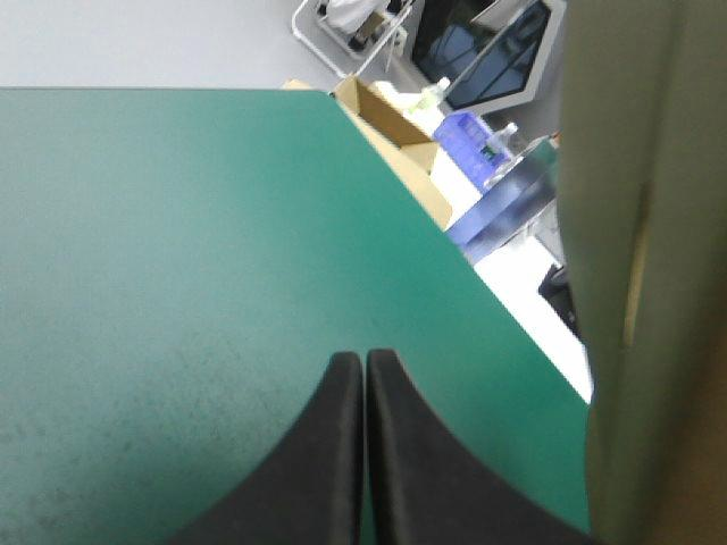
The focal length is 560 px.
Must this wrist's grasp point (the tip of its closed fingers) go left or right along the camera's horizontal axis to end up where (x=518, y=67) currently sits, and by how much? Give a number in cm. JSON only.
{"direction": "right", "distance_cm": 30.6}

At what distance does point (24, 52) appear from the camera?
575 millimetres

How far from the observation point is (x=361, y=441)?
0.332 feet

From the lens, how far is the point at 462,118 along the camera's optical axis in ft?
3.78

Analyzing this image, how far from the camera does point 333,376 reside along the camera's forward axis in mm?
102

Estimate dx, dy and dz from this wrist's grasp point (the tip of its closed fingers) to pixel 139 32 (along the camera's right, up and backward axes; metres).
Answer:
(-0.286, 0.306, -0.613)

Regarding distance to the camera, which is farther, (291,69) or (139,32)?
(291,69)

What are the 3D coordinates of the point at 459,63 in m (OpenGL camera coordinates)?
(0.203, 0.368, -1.142)

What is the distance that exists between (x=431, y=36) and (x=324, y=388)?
44.49 inches

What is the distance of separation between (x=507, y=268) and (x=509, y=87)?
1.219 feet

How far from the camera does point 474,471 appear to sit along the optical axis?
0.07 metres

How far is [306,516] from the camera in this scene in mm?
63

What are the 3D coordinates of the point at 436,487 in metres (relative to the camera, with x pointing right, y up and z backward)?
(0.009, -0.030, -0.069)

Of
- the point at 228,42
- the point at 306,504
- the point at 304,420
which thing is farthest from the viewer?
the point at 228,42

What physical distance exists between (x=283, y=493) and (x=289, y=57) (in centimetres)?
100.5

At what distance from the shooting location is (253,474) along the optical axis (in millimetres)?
73

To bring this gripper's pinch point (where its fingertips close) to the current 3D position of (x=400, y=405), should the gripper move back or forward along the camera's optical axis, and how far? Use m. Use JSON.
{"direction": "back", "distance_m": 0.029}

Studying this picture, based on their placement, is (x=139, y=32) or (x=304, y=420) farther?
(x=139, y=32)

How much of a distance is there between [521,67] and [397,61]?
9.78 inches

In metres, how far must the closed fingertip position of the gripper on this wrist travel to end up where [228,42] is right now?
0.86

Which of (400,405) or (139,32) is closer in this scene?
(400,405)

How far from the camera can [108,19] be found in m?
0.71

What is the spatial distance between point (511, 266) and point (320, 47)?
0.57 m

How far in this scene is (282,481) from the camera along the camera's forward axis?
0.07 metres

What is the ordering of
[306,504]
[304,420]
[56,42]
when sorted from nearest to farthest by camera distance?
[306,504], [304,420], [56,42]

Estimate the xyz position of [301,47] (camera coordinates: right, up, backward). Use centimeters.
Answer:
(-10.8, 37.3, -106.4)

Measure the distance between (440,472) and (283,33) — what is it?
1.08 m
